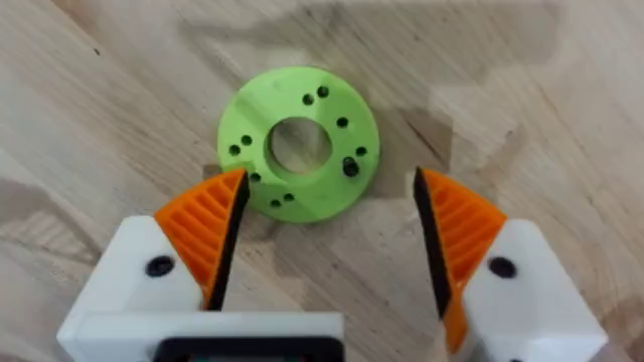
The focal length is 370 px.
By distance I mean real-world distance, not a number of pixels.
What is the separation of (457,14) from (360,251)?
153 mm

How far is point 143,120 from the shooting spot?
0.713ft

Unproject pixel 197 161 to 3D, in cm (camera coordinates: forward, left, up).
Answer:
(22.4, 7.8, 0.9)

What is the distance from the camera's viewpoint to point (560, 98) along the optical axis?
0.709ft

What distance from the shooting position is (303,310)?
0.25 m

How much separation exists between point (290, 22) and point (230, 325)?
0.16m

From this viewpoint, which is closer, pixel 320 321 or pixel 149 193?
pixel 320 321

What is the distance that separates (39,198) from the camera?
23.0 cm

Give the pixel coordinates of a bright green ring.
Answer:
[300,143]

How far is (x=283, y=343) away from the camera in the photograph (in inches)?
4.10

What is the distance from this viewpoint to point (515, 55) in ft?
0.69

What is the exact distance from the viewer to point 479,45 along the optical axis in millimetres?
208

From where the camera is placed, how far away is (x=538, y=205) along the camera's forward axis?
0.767 ft

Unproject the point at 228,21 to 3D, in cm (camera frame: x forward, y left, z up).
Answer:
(20.3, 5.4, 8.5)

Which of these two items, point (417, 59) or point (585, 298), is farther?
point (585, 298)

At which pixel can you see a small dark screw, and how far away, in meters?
(350, 165), 0.204 meters

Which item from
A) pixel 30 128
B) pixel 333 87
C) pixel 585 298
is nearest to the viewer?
pixel 333 87

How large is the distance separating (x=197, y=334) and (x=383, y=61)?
0.548ft

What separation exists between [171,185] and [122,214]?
3.9 centimetres
